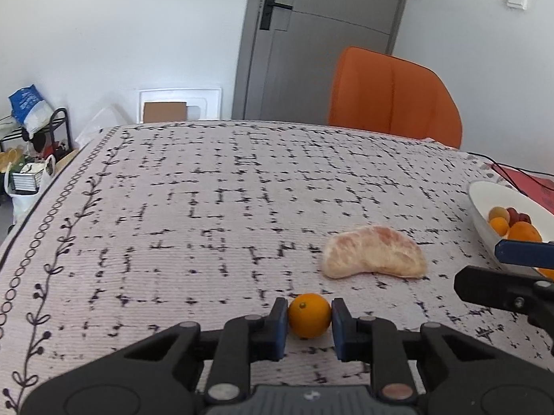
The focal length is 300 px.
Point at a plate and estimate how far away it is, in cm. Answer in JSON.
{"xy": [484, 203], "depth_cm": 31.7}
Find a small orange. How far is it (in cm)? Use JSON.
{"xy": [308, 315], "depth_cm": 14.2}
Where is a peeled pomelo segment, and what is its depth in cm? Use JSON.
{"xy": [373, 258], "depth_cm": 21.5}
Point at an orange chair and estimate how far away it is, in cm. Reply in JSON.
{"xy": [393, 96], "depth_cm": 77.2}
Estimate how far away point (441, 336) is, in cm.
8.6
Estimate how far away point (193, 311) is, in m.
0.16
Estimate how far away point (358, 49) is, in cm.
67.0
